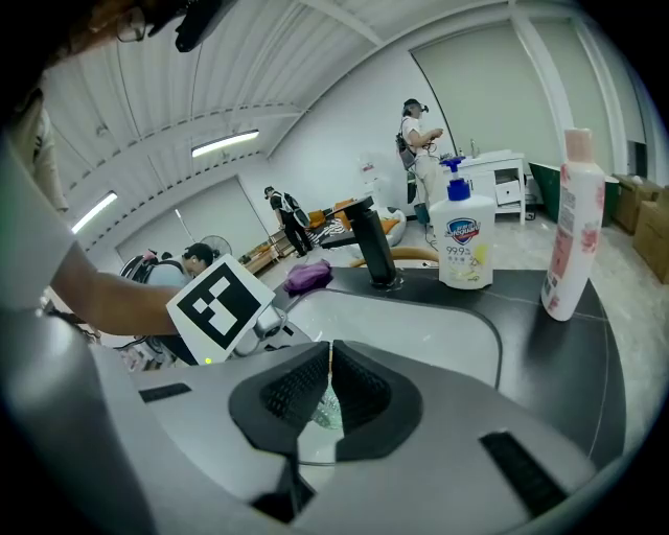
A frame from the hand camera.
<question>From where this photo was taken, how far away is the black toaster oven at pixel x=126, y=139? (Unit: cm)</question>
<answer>Black toaster oven not found.</answer>
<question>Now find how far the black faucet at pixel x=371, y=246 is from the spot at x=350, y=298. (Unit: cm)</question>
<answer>13</answer>
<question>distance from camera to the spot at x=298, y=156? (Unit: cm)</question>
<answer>322</answer>
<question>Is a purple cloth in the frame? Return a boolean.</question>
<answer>True</answer>
